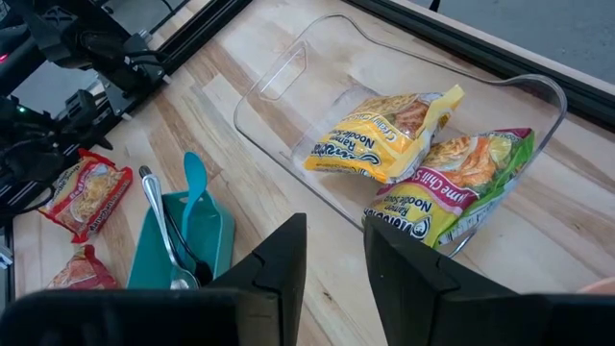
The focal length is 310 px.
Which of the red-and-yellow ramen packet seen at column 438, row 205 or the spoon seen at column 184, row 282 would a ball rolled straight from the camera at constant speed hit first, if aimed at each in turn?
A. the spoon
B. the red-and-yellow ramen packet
B
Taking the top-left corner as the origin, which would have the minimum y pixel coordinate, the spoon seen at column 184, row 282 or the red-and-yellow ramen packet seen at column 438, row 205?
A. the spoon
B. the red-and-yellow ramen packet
B
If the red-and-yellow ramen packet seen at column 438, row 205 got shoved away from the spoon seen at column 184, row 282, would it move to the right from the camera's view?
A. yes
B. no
A
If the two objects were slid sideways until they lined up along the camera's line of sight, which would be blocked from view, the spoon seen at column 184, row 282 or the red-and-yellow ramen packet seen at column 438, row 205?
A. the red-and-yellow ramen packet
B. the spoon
B
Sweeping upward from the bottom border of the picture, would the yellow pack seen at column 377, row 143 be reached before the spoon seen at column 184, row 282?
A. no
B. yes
A
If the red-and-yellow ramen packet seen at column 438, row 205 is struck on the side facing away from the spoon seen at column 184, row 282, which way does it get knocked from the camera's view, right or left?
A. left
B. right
A
